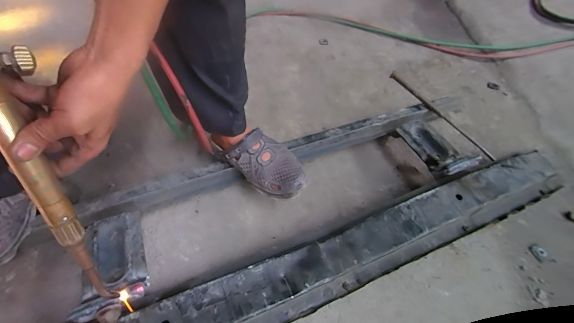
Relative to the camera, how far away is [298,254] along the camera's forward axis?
47.2 cm

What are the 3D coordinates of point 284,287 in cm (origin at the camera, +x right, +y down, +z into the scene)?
(-0.3, 19.5, 44.2)

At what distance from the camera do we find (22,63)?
0.828ft

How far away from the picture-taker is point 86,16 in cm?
108.5

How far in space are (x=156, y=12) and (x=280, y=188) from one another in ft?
1.209

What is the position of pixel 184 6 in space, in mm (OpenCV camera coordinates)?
(-140, -212, 390)

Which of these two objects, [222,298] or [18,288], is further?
[18,288]

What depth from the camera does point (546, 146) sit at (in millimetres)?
853

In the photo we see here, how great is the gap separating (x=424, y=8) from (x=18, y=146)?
4.768ft

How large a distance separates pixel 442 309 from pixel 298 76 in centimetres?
73.9

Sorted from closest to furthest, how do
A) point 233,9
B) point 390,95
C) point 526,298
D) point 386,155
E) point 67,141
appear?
point 67,141, point 233,9, point 526,298, point 386,155, point 390,95

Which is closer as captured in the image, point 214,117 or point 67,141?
point 67,141

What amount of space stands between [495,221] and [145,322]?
2.206ft

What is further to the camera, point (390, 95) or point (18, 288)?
point (390, 95)

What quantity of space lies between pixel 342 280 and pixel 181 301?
0.863 feet

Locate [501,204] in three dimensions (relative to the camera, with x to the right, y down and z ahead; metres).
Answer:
(0.451, 0.091, 0.598)

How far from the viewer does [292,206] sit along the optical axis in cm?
65.5

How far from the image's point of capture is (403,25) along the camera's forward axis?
1.205 meters

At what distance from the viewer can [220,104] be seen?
0.534 m

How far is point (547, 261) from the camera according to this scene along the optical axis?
62.9 centimetres

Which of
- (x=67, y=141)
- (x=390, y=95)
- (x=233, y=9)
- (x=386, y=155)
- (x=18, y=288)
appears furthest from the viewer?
(x=390, y=95)

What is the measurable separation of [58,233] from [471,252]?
2.401ft

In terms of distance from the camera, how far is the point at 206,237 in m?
0.595
